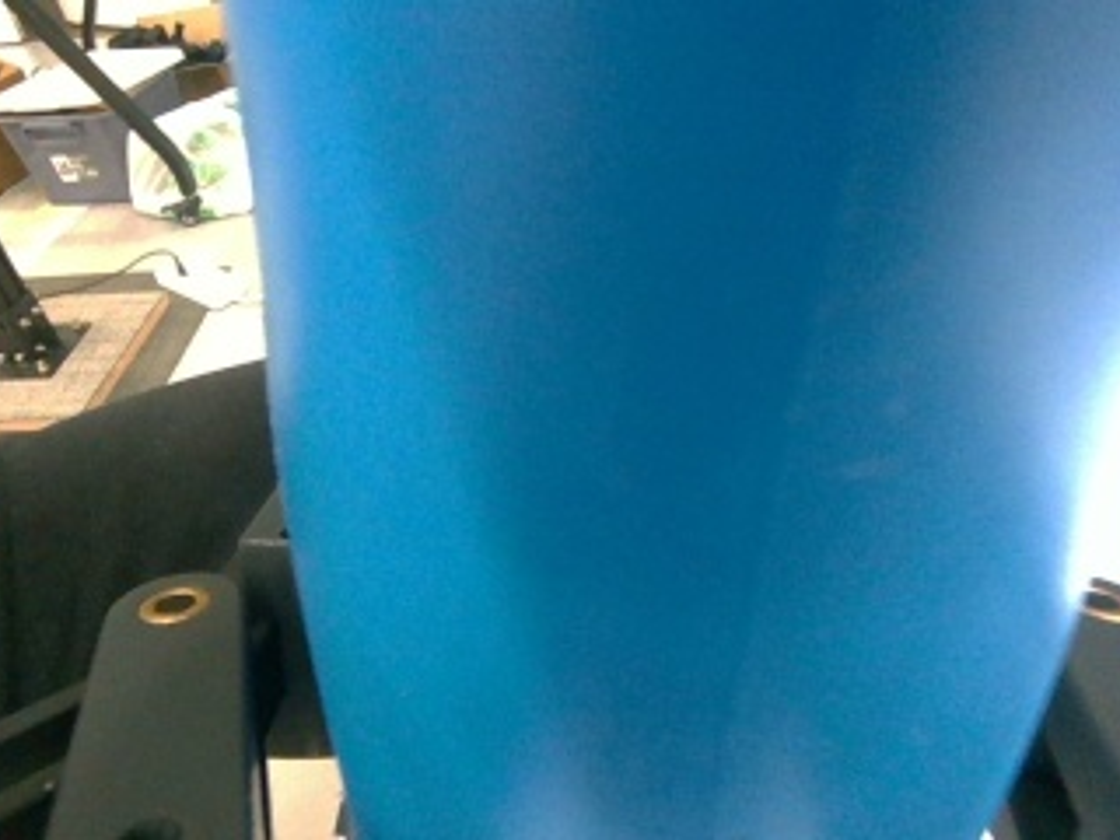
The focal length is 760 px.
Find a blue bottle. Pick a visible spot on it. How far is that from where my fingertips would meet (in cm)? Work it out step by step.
Where the fingertips would meet: pixel (580, 463), depth ~ 11.2 cm
Blue bottle: pixel (726, 264), depth ~ 3.9 cm
Forward = object depth - fingertip depth = 3.9 - 11.2 = -7.3 cm
Right of the fingertips ~ 0.2 cm
Down from the fingertips ~ -1.5 cm
Straight-line distance = sqrt(forward**2 + right**2 + down**2) = sqrt((-7.3)**2 + 0.2**2 + (-1.5)**2) = 7.5 cm
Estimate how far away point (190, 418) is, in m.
0.42
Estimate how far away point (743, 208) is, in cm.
3.8
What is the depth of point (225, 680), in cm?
6.6
